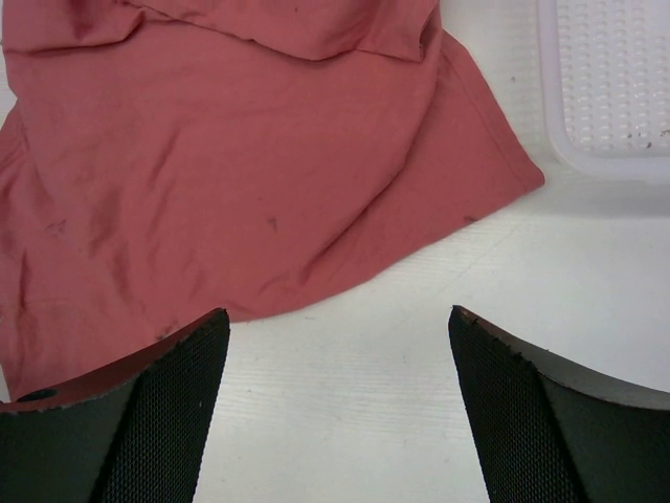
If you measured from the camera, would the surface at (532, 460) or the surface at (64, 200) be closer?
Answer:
surface at (532, 460)
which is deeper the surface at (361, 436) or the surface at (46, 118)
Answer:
surface at (46, 118)
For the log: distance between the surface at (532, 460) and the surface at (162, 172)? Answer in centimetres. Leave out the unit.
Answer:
43.4
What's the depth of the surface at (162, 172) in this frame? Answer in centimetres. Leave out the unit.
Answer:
43.1
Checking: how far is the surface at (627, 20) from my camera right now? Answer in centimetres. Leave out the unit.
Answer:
37.0
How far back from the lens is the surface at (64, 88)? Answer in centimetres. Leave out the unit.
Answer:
45.4
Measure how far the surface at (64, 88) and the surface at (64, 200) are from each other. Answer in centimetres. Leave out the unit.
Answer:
12.7
